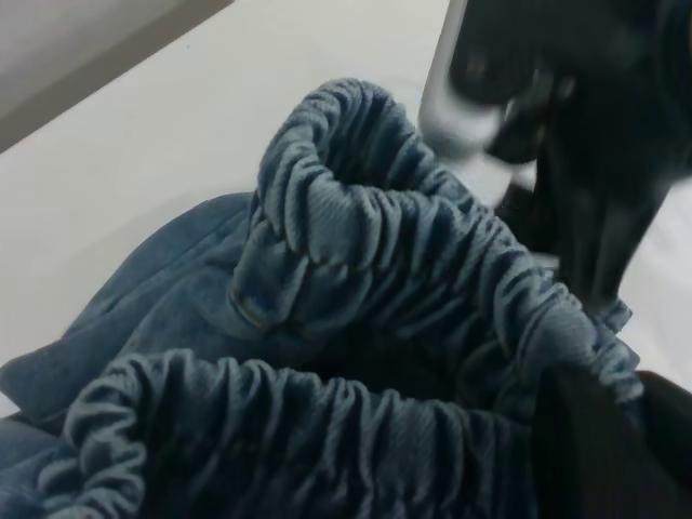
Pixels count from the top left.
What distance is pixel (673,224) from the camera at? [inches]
18.4
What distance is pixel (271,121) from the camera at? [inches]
16.1
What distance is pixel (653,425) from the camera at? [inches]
4.1
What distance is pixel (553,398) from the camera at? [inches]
4.5
